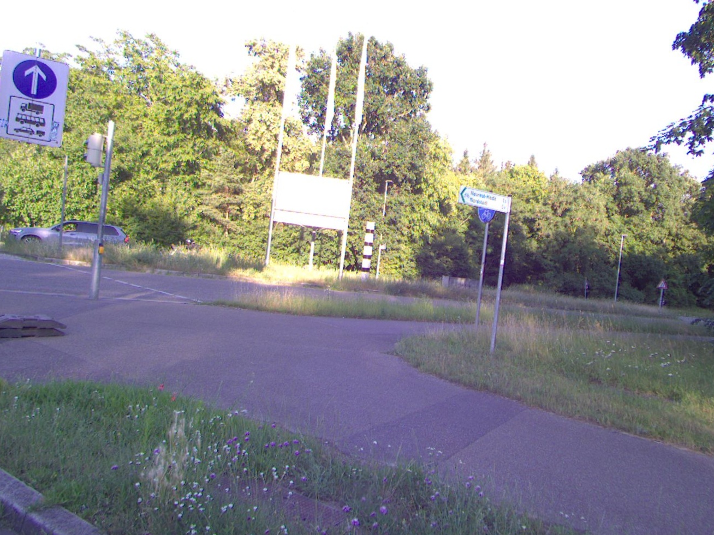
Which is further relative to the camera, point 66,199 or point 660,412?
point 66,199

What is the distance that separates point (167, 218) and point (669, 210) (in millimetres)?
61626

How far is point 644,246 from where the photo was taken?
246 ft

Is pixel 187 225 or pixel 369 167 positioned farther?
pixel 369 167

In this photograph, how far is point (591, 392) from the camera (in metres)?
6.56

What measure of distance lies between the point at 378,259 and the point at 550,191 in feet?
95.7

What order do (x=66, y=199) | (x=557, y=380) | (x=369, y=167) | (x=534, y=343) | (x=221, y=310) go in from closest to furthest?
(x=557, y=380) < (x=534, y=343) < (x=221, y=310) < (x=66, y=199) < (x=369, y=167)

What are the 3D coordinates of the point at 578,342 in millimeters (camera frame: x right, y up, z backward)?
(4514, -1471, -10556)

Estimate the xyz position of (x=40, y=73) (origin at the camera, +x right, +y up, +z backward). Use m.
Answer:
(-3.42, 2.04, -6.27)

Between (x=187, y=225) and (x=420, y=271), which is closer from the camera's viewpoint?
(x=187, y=225)

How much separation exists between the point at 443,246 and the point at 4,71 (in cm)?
4827

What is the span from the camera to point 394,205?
1889 inches

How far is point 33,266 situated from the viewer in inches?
683

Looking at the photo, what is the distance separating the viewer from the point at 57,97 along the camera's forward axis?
6327 millimetres

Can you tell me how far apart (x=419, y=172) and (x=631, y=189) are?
3164 cm

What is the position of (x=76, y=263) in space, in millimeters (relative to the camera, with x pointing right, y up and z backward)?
(-9399, 120, -19259)

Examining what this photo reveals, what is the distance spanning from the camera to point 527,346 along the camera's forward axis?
9.01 metres

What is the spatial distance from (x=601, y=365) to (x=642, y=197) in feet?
238

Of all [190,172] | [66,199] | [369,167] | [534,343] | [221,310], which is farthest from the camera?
[190,172]

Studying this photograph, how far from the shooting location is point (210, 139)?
173ft

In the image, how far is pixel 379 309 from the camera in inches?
546

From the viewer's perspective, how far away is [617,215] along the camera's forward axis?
6887cm

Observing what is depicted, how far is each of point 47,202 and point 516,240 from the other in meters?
52.9
